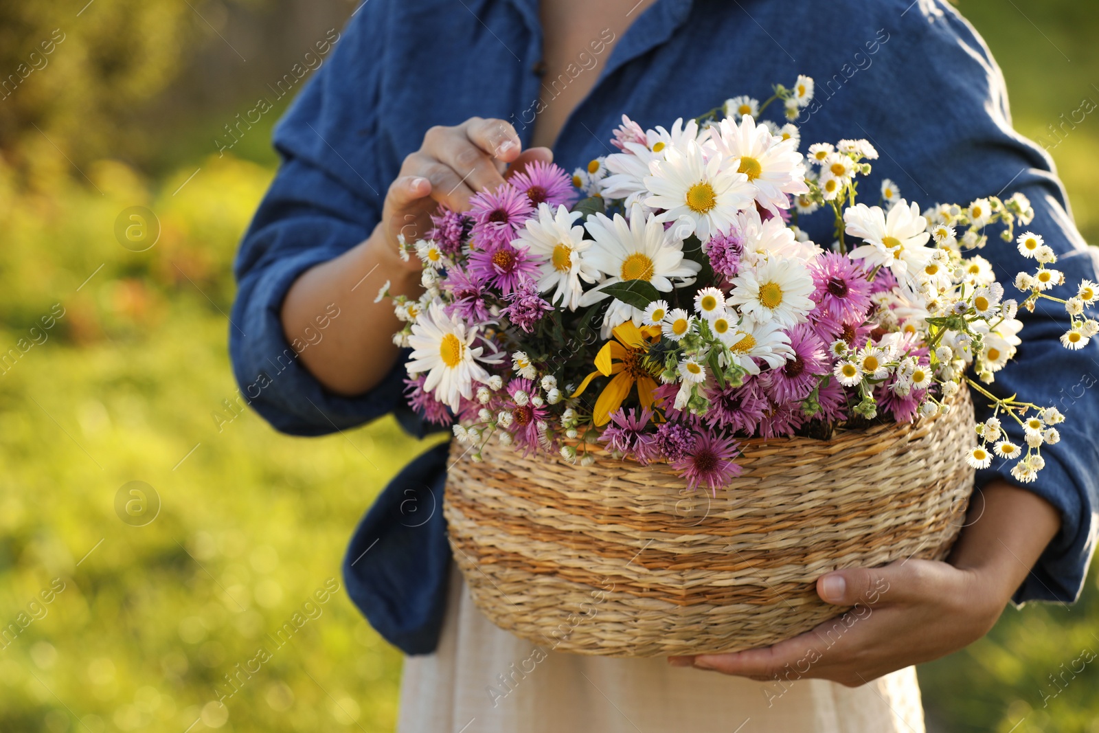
Before I go further, how long is the bouquet of wildflowers? Answer in a sentence.
Judging from the image, the bouquet of wildflowers is about 14.1 in long.

To grasp the chamomile flower at (x=698, y=190), what opening width is needed? Answer in a sentence.
To fit around the chamomile flower at (x=698, y=190), the fingers should spread 2.0 in.

wondering how long the wicker basket is
Answer in a sentence.
In real life, the wicker basket is about 10.4 in long.

Ignore everything else; how wide is the white daisy at (x=633, y=260)? Answer in a sentence.
The breadth of the white daisy at (x=633, y=260) is about 2.4 in.

Can you estimate how far the chamomile flower at (x=698, y=190) is from the wicker basket at (x=699, y=544)? Answer in a sentence.
Measured point to point, the wicker basket at (x=699, y=544) and the chamomile flower at (x=698, y=190) are 7.0 in apart.

